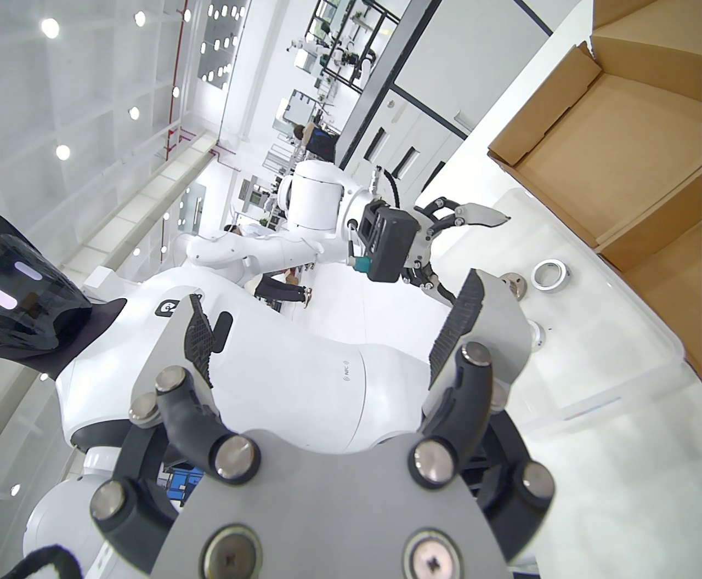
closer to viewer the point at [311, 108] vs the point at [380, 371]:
The point at [380, 371].
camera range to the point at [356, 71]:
249.8cm.
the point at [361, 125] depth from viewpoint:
83.0cm.
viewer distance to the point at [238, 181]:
522.9cm.
